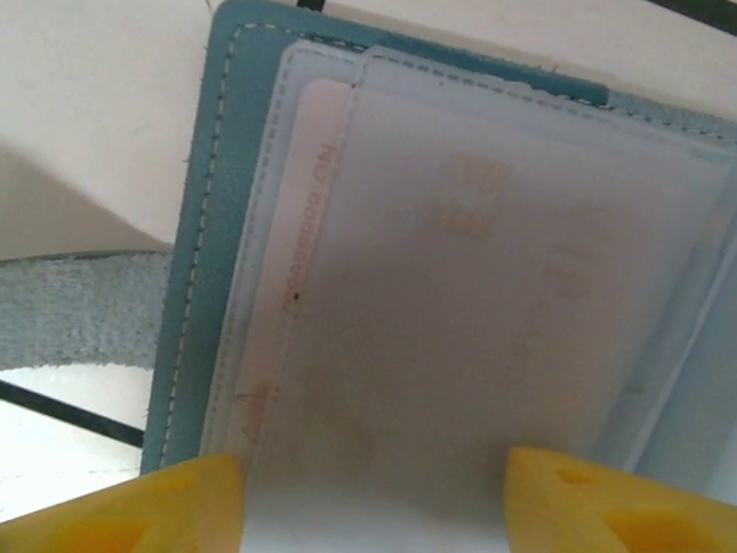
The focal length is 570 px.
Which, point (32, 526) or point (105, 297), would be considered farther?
point (105, 297)

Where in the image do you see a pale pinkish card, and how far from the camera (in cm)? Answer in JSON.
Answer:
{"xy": [475, 281], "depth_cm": 8.8}

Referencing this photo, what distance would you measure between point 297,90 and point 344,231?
0.022 meters

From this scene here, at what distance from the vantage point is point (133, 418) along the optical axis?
0.104m

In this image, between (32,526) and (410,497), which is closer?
(32,526)

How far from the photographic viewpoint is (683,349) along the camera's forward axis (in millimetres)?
92

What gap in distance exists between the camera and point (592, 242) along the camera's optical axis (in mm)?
87

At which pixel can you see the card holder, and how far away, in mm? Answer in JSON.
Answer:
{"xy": [209, 209], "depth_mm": 88}

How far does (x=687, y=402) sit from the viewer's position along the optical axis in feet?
0.310

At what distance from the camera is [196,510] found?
0.073 m

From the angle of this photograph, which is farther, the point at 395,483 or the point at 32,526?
the point at 395,483

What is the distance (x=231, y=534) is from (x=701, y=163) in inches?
3.59

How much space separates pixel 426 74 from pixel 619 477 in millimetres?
62

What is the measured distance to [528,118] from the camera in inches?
3.26

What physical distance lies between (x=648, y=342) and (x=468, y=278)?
31 millimetres

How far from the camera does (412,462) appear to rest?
0.316 feet

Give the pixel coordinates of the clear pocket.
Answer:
(648, 353)

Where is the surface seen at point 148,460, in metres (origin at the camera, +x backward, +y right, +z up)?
(-0.101, -0.039, -0.033)

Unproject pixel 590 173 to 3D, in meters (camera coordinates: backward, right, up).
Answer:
(-0.084, 0.033, 0.015)

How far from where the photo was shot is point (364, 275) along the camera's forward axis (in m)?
0.088
